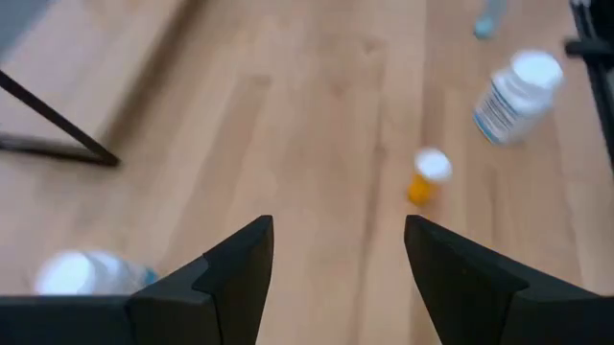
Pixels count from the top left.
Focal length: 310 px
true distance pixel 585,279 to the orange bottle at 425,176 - 16.6 cm
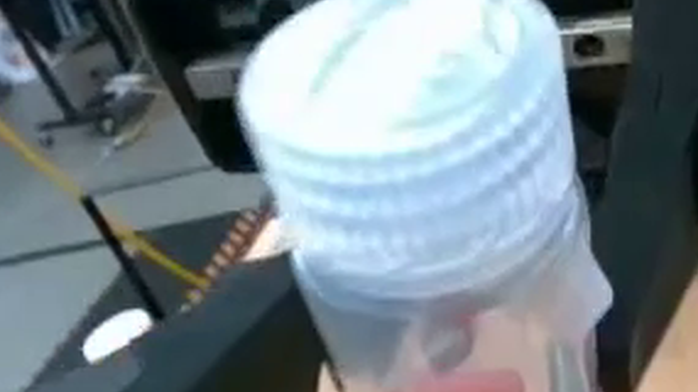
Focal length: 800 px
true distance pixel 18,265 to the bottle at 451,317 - 366.2 cm
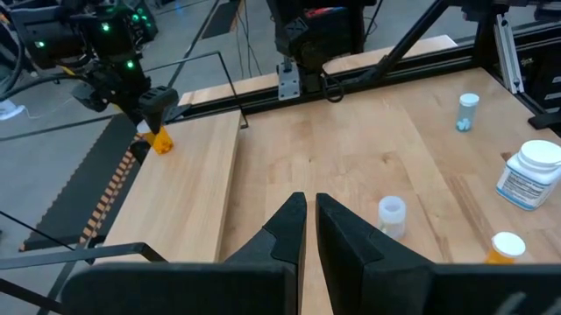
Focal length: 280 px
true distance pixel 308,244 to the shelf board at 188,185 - 22.9 cm
